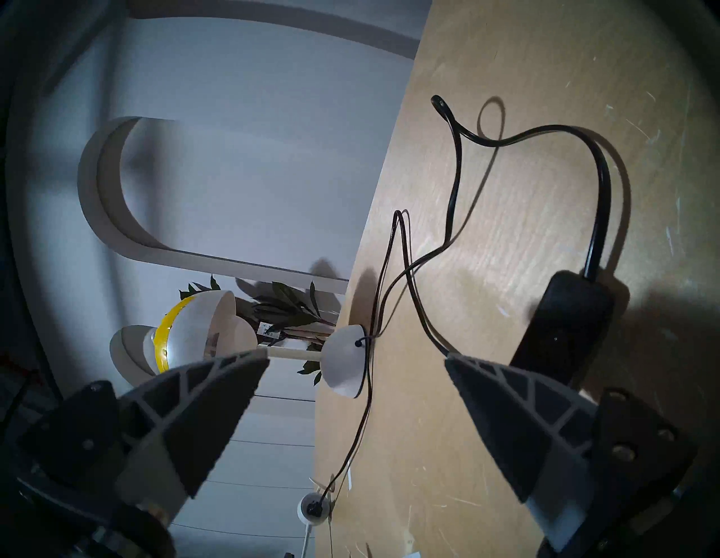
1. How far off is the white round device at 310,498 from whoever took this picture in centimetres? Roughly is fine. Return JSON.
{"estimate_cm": 46}
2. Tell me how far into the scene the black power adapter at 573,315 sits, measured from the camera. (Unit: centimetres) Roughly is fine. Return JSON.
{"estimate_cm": 10}
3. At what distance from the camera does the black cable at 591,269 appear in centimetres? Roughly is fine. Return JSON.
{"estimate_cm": 9}
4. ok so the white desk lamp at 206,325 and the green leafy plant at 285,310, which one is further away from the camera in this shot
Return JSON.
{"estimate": "green leafy plant"}
